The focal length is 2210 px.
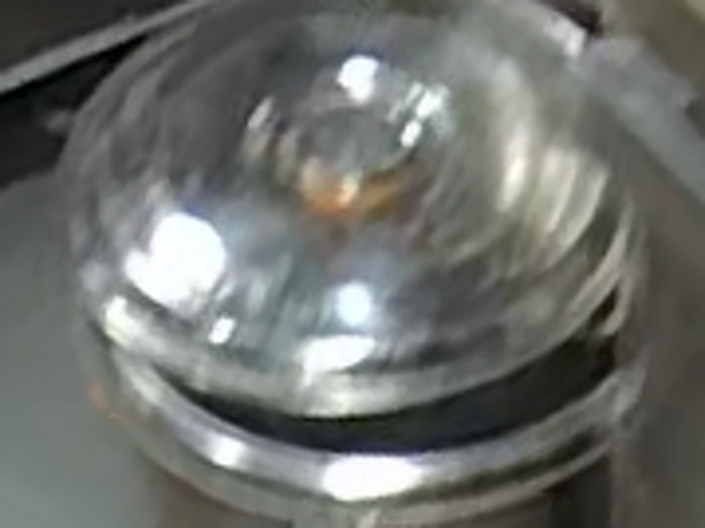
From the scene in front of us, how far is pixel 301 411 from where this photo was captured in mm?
1332

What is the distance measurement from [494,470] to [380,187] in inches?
7.37

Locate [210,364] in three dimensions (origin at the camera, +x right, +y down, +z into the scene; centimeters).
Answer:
(-8.7, 6.2, 136.1)

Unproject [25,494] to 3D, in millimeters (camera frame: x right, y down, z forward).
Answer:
(-273, 193, 1847)

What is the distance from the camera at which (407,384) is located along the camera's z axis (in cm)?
130.8

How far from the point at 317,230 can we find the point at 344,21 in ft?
0.42

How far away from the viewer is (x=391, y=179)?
4.382ft

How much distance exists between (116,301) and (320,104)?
17.3 centimetres

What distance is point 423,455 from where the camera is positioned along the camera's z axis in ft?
4.33

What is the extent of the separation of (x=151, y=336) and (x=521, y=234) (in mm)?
244

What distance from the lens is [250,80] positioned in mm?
1359

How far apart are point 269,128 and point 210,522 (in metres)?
0.32

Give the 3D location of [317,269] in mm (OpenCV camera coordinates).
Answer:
(-20, 4, 1280)

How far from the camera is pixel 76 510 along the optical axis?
1.83 meters

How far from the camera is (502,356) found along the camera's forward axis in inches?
50.29

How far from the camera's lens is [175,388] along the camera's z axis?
1.36 metres

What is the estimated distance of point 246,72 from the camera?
1.36 meters
